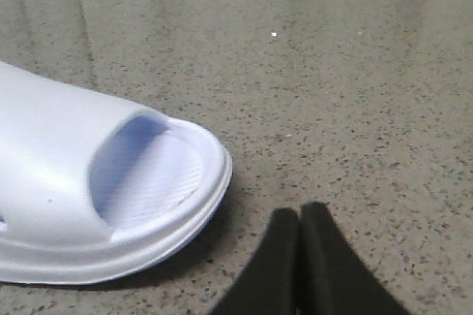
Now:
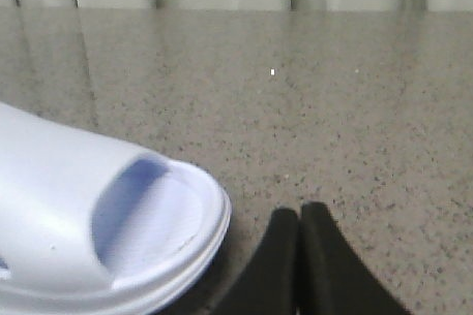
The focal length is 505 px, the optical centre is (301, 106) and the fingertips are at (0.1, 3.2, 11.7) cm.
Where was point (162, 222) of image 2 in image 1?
[162, 178]
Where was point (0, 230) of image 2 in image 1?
out of view
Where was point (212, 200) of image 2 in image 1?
[213, 158]
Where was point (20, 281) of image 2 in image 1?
[17, 234]
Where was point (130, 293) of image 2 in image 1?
[129, 246]
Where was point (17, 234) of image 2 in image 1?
[13, 188]
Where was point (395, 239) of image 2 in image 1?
[399, 195]
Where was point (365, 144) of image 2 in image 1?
[369, 104]
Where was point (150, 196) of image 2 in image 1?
[150, 153]
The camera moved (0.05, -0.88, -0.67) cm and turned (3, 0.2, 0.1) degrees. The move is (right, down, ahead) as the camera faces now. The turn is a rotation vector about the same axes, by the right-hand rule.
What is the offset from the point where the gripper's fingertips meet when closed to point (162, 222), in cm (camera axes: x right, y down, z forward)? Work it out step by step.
Match in image 1: (162, 178)
Lens distortion: small
Corrected for the turn = (162, 178) rotated by (-3, -0.2, -0.1) degrees = (159, 206)
Parallax in y = 206 - 222 = -16 px
Pixels from centre = 206 - 106 = 100 px
Depth = (focal length * move down - pixels from centre * move ahead) / parallax = (505 * (-0.88) - 100 * (-0.67)) / (-16) = (-444.4 - (-67)) / (-16) = -377.4 / (-16) = 23.6 cm
Right of the camera = (x - centre x) * depth / focal length = (162 - 301) * 23.6 / 505 = -6.5 cm
Down from the camera = (y - centre y) * depth / focal length = (222 - 106) * 23.6 / 505 = 5.4 cm
Offset = (right, down, depth) - fingertips = (-6.5, 5.4, 23.6) - (0.1, 3.2, 11.7) = (-6.6, 2.2, 11.9) cm
If I closed now, would that point be between the fingertips? no
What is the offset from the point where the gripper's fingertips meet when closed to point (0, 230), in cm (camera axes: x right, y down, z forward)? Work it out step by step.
Match in image 1: out of view, so can't triangulate
Estimated depth ~ 18.8 cm
Right of the camera = (x - centre x) * depth / focal length = (0 - 301) * 18.8 / 505 = -11.2 cm
Down from the camera = (y - centre y) * depth / focal length = (230 - 106) * 18.8 / 505 = 4.6 cm
Offset = (right, down, depth) - fingertips = (-11.2, 4.6, 18.8) - (0.1, 3.2, 11.7) = (-11.3, 1.4, 7.1) cm
If I closed now, would that point be between the fingertips? no
